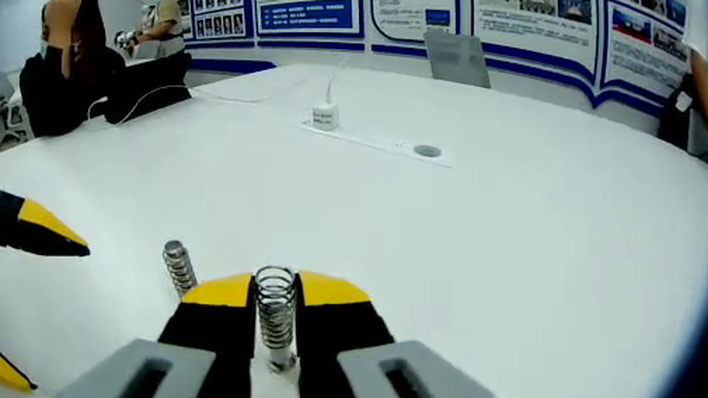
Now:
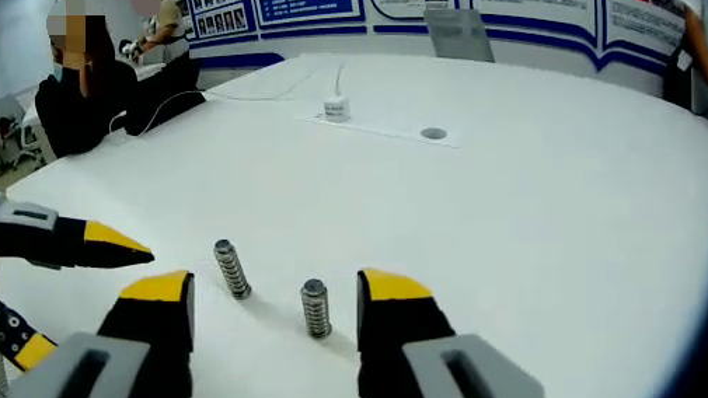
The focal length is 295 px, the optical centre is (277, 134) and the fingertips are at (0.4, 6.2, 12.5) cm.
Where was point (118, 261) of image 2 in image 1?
[51, 249]
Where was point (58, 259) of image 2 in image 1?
out of view
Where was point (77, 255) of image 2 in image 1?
[10, 235]
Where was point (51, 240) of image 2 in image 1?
out of view
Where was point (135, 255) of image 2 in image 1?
[69, 246]
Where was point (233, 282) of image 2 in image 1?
[182, 287]
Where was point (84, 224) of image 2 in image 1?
[22, 202]
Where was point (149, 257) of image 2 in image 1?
[84, 250]
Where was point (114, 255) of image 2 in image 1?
[46, 241]
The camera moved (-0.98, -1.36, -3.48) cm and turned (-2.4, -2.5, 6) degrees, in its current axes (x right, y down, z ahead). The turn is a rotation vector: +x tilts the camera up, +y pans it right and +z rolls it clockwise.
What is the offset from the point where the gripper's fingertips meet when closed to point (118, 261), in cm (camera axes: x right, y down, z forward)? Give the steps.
In image 1: (51, 249)
Lens distortion: too large to triangulate
Depth ≈ 15.4 cm
Right of the camera ≈ -10.0 cm
Down from the camera ≈ 8.0 cm
From the fingertips = (right, down, depth) − fingertips = (-10.0, 8.0, 15.4) − (0.4, 6.2, 12.5) = (-10.4, 1.8, 2.9) cm
Between the fingers? no
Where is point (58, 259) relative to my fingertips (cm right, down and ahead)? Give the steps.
In image 1: out of view, so can't triangulate
Depth ≈ 13.6 cm
Right of the camera ≈ -13.9 cm
Down from the camera ≈ 7.9 cm
From the fingertips = (right, down, depth) − fingertips = (-13.9, 7.9, 13.6) − (0.4, 6.2, 12.5) = (-14.3, 1.7, 1.1) cm
Between the fingers? no
